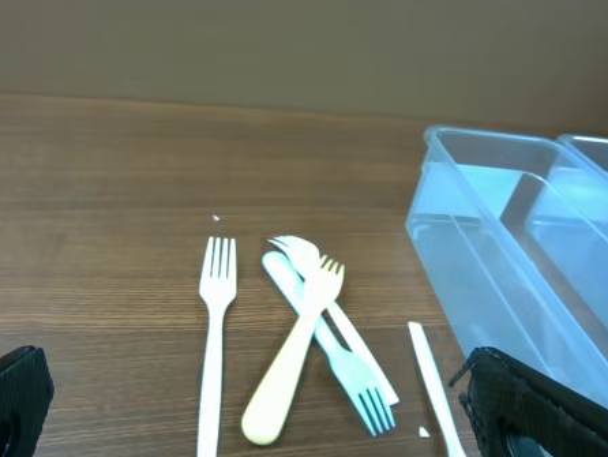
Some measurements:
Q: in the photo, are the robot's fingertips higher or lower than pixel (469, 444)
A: higher
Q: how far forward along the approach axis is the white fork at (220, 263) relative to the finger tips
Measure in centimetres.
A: 23.1 centimetres
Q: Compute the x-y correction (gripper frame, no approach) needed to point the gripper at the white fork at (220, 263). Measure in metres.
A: 0.033 metres left, 0.122 metres down
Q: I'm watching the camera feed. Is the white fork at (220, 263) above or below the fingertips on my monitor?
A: above
